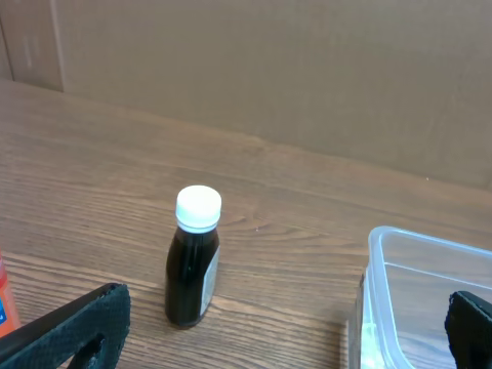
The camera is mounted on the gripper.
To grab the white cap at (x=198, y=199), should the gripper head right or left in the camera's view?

left

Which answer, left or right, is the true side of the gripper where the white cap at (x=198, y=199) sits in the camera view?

left

